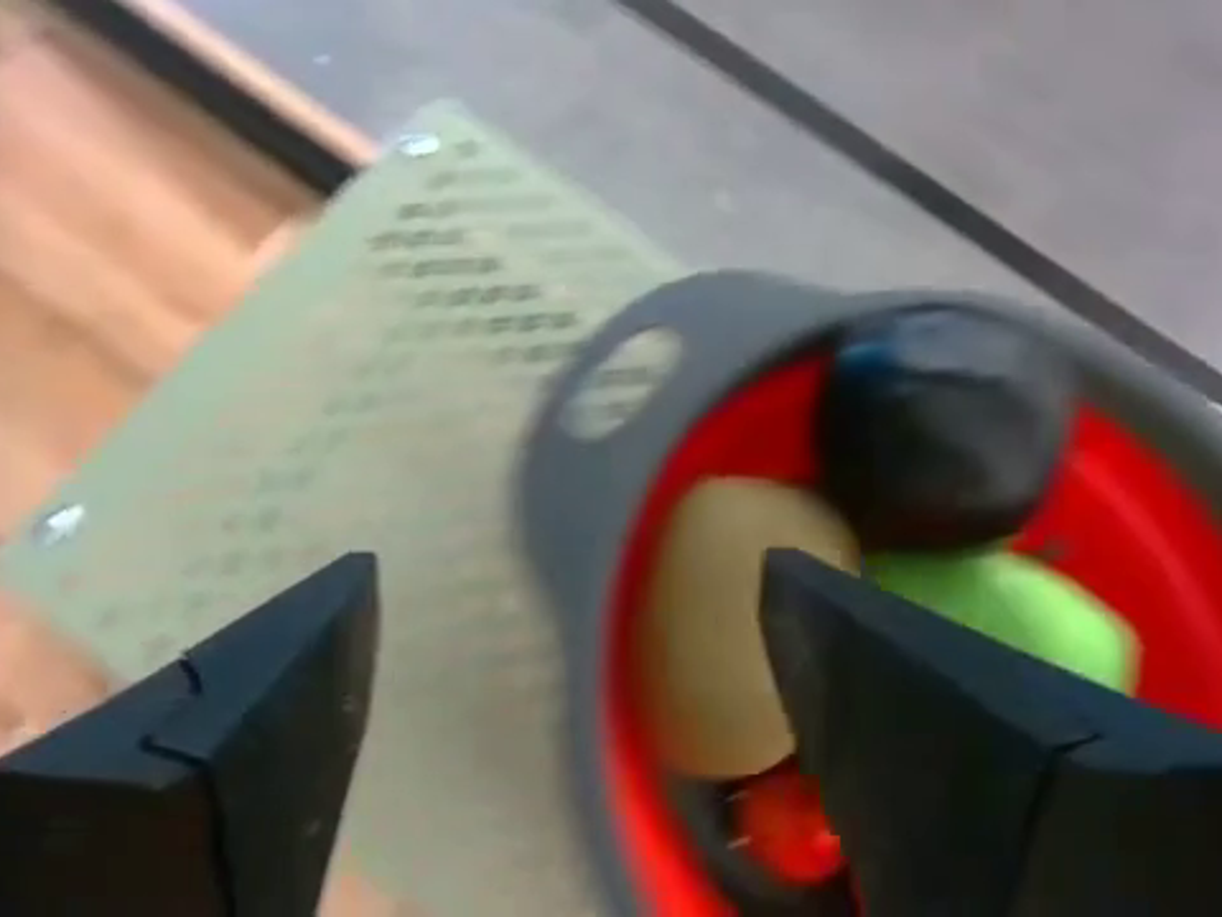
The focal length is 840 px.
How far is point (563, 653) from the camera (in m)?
0.173
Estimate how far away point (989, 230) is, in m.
1.590
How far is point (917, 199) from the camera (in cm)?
158.9
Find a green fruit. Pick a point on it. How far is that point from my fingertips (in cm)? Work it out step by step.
Where the fingertips would meet: pixel (591, 595), depth ≈ 10.9 cm
Green fruit: pixel (991, 589), depth ≈ 19.1 cm
Forward = object depth - fingertip depth = 19.1 - 10.9 = 8.2 cm
Right of the fingertips ≈ 10.0 cm
Down from the fingertips ≈ 1.3 cm
Distance = √(forward² + right² + down²) = √(8.2² + 10.0² + 1.3²) = 13.0 cm
